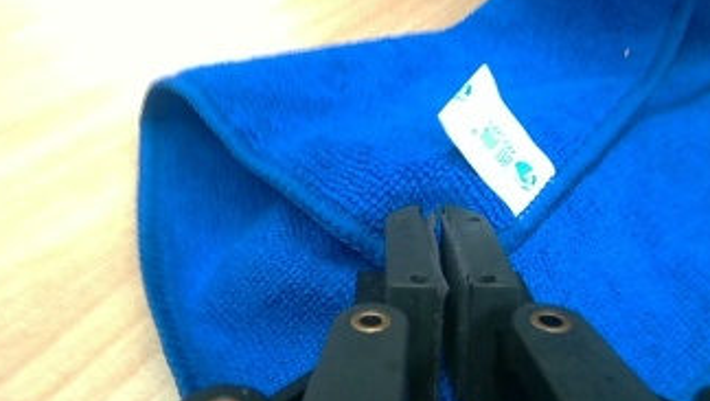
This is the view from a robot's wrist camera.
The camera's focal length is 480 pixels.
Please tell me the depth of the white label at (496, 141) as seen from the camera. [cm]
13.6 cm
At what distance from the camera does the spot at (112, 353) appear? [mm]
122 mm
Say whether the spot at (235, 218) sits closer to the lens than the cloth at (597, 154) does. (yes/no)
yes
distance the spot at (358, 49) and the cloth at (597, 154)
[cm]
8.9 cm
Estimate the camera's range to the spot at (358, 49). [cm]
16.8 cm
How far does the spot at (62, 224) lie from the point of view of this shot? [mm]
144 mm
